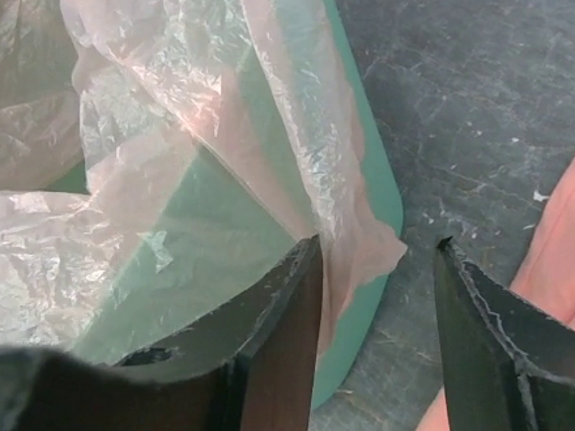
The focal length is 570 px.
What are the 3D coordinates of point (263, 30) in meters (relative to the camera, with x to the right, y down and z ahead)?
(-0.006, -0.046, 0.142)

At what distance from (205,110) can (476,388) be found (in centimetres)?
9.6

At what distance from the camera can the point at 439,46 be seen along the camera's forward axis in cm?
42.7

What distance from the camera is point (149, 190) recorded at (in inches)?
6.12

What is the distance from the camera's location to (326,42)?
0.150 meters

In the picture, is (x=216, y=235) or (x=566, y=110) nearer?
(x=216, y=235)

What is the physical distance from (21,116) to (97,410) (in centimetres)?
28.2

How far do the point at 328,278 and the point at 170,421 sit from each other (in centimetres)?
10.2

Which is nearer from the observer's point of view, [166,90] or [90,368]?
[90,368]

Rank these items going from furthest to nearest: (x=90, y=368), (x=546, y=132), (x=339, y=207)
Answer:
1. (x=546, y=132)
2. (x=339, y=207)
3. (x=90, y=368)

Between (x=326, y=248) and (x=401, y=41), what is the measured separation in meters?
0.340

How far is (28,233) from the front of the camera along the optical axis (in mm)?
174

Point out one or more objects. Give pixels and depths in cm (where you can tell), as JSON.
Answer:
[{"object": "bag", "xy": [354, 223], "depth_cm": 15.4}, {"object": "bin wall", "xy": [370, 178]}]

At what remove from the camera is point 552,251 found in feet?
1.102

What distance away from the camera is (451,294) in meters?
0.107

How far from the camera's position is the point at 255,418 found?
73 millimetres

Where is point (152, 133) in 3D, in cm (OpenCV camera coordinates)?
(-3.5, -2.2, 15.9)

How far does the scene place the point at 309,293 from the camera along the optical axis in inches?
4.70
